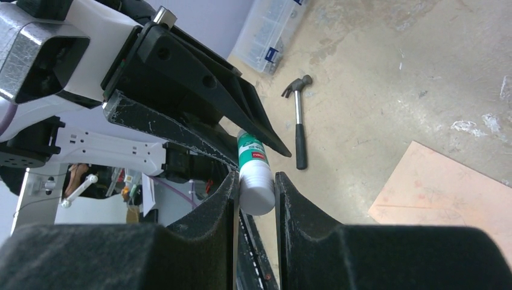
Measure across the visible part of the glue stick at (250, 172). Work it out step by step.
Actual size: about 1.8 cm
Opposite edges: (240, 173), (271, 172)
Size in pixels = sqrt((271 - 240)^2 + (173 - 172)^2) = 31 px
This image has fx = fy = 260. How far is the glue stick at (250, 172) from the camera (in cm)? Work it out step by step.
Depth = focal length * actual size / size in pixels = 260 * 1.8 / 31 = 15.1 cm
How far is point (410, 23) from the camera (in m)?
0.35
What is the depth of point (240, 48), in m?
0.61
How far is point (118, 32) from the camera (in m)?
0.16
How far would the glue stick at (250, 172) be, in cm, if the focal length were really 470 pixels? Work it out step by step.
Depth = focal length * actual size / size in pixels = 470 * 1.8 / 31 = 27.3 cm
